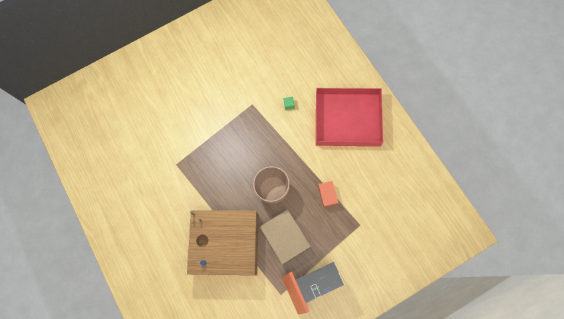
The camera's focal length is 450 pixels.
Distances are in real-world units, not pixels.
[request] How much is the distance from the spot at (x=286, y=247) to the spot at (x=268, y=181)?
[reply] Approximately 185mm.
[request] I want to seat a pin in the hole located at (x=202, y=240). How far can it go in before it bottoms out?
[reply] Approximately 29mm.
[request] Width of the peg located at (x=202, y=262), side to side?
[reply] Approximately 12mm.
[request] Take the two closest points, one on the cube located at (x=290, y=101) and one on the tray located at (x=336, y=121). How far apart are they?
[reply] Approximately 59mm.
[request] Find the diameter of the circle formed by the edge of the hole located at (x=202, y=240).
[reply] Approximately 30mm.
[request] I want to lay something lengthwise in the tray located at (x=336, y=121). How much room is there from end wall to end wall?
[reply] Approximately 174mm.
